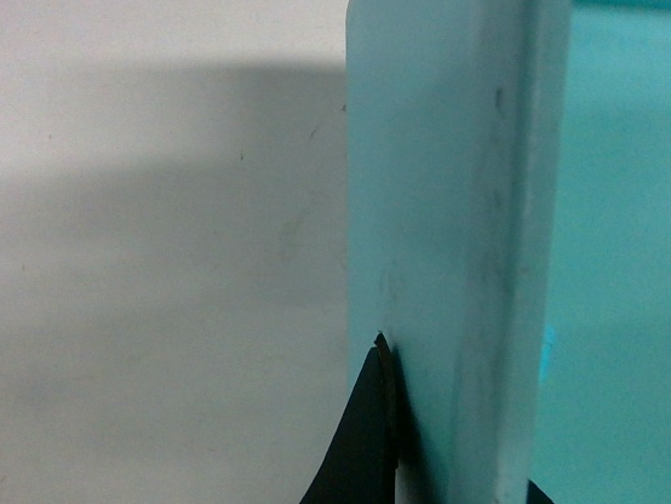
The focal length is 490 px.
(1) Please report the distance between the lens and the point at (137, 261). In centimetres, please.
Solution: 21.4 cm
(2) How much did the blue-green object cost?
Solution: Can't tell from the photo
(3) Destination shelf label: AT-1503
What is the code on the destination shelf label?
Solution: AT-1503
(4) Which one is deeper in the image, the surface at (409, 271) or the surface at (287, 26)?
Solution: the surface at (287, 26)
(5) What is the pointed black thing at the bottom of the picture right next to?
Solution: The blue-green object
(6) Is the surface at (431, 404) at less than 10 cm from the camera?
Solution: yes
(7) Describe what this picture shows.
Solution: A close-up of a scuffed blue-green object with a rounded edge against a plain greyish-white surface, with a dark pointed shape at the bottom.
